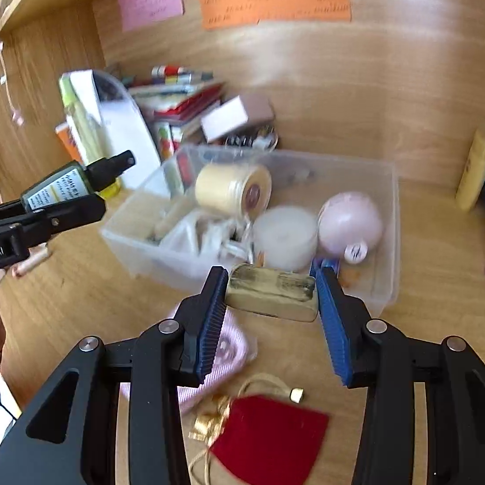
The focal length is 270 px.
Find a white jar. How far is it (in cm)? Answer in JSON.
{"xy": [285, 237], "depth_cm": 25.3}
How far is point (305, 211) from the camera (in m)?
0.277
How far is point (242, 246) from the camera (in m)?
0.233
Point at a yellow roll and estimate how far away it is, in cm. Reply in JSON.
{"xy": [230, 187], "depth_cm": 27.1}
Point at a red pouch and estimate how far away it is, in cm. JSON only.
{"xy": [270, 439], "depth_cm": 13.8}
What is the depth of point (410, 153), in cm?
32.9
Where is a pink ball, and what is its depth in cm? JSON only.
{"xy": [349, 224], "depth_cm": 23.0}
